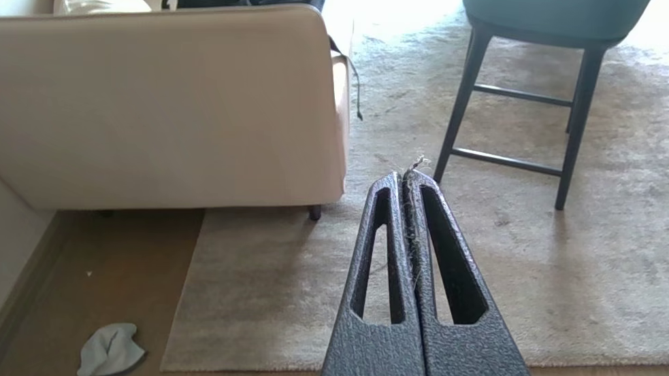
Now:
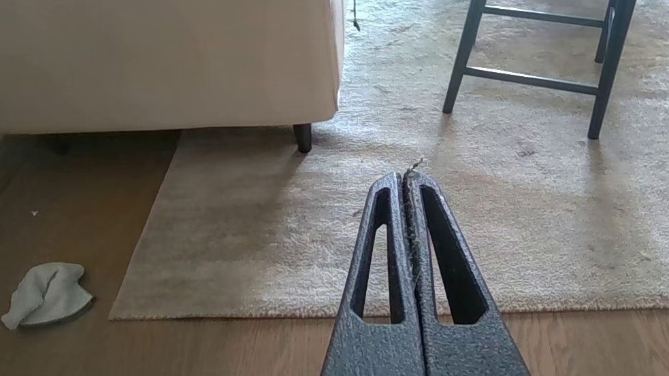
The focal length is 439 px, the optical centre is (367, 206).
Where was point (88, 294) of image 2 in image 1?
[141, 349]
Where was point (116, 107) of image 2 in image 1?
[161, 192]
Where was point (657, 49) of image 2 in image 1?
[620, 121]
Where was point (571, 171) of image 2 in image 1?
[538, 240]
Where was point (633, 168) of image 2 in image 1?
[590, 239]
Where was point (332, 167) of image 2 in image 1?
[338, 234]
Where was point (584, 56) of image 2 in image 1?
[557, 126]
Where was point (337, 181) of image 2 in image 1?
[342, 248]
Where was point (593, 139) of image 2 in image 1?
[559, 210]
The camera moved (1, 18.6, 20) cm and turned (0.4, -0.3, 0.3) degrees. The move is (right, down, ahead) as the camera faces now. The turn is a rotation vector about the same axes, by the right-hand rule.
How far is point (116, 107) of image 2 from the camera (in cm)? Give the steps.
Same point in image 1: (161, 192)
Lens distortion: small
Corrected for the turn = (161, 192) rotated by (-0.4, 0.3, -0.3) degrees = (164, 196)
Parallax in y = 196 − 107 = 89 px
Pixels from centre = 196 − 206 = -10 px
Depth = (focal length × move down − pixels from centre × move ahead) / parallax = (439 × 18.6 − (-10) × 20) / 89 = (8165.4 − (-200)) / 89 = 8365.4 / 89 = 94.0 cm
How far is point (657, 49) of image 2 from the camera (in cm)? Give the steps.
Same point in image 1: (620, 121)
Lens distortion: small
Corrected for the turn = (620, 121) rotated by (-0.4, 0.3, -0.3) degrees = (622, 123)
Parallax in y = 123 − 49 = 74 px
Pixels from centre = 123 − 206 = -83 px
Depth = (focal length × move down − pixels from centre × move ahead) / parallax = (439 × 18.6 − (-83) × 20) / 74 = (8165.4 − (-1660)) / 74 = 9825.4 / 74 = 132.8 cm
